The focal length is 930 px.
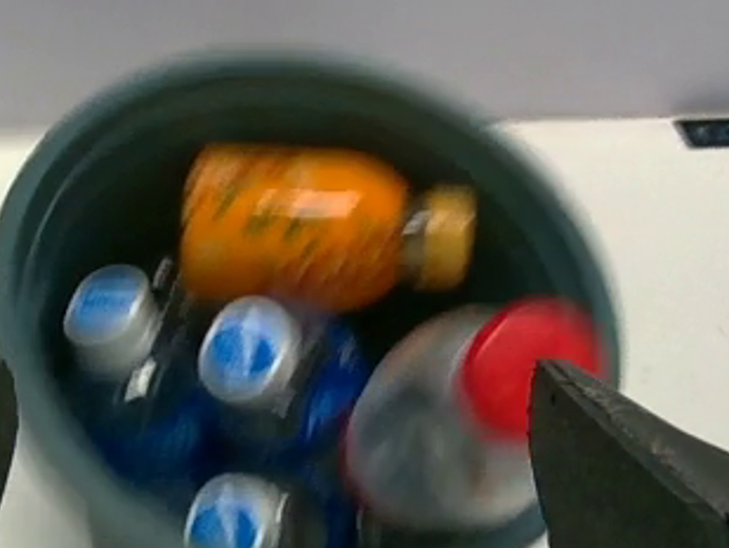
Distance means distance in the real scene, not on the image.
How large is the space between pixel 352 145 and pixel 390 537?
0.580ft

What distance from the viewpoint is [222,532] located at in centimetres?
31.8

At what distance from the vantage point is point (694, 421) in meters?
0.640

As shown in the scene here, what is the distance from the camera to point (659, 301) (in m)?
0.694

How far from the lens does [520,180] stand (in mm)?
388

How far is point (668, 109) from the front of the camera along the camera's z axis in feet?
2.655

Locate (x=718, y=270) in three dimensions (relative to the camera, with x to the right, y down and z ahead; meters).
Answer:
(0.270, -0.003, 0.727)

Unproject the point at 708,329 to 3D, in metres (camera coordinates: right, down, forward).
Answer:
(0.249, 0.040, 0.690)

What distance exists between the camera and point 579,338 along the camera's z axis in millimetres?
229

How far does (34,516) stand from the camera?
0.497 m

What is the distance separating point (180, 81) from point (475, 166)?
5.06 inches

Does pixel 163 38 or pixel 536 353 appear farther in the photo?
pixel 163 38

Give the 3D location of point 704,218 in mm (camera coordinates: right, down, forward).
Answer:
(269, -44, 754)

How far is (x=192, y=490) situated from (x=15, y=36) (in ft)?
1.149

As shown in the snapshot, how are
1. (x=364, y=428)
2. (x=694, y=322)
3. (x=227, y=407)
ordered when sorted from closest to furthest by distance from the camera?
(x=364, y=428) → (x=227, y=407) → (x=694, y=322)

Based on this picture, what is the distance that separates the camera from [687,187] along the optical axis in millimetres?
770

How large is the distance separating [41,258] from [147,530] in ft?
0.388

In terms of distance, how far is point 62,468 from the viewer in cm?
27.1

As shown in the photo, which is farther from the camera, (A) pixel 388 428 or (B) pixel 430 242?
(B) pixel 430 242

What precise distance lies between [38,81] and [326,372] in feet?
1.193

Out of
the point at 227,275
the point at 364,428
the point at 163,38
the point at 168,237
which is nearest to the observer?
the point at 364,428

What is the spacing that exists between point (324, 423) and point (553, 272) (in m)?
0.110

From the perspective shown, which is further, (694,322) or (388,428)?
(694,322)
